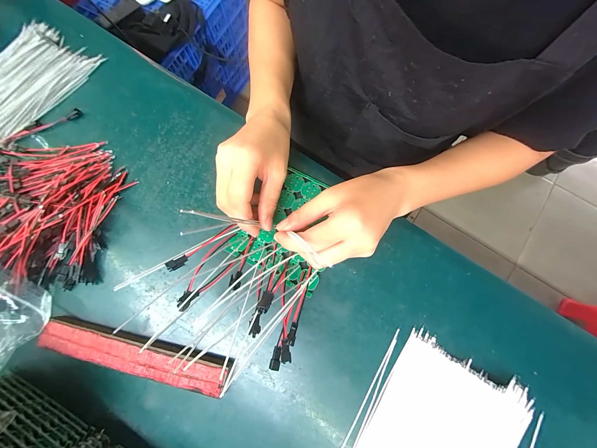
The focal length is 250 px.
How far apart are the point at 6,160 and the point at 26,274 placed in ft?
0.508

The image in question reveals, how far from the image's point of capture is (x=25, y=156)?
31.3 cm

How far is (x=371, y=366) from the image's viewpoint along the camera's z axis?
0.260 metres

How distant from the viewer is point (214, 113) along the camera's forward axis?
32.7cm

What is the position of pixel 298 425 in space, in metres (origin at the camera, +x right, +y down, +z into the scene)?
(0.000, 0.198, 0.250)

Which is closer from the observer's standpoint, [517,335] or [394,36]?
[394,36]

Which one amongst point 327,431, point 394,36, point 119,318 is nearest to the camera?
point 394,36

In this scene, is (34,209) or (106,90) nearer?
(34,209)

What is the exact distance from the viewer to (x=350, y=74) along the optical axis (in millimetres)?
261

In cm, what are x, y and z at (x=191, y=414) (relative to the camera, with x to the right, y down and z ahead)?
(-10.6, 18.9, 25.3)

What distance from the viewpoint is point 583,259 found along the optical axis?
3.178 ft

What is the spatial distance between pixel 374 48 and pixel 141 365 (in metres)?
0.362

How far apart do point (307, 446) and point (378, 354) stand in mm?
110

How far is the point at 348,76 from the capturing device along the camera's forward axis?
265mm

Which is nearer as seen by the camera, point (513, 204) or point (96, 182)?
point (96, 182)

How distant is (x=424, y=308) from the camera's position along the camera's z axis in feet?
0.884

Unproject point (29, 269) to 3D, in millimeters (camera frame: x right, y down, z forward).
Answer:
(-288, 49, 273)

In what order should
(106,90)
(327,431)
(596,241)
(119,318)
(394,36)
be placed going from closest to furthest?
(394,36) → (327,431) → (119,318) → (106,90) → (596,241)

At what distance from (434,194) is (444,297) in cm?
11.0

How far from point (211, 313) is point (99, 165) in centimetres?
22.6

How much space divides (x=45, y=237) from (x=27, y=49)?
0.257 meters

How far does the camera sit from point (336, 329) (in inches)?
10.56

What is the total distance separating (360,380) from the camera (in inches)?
10.15
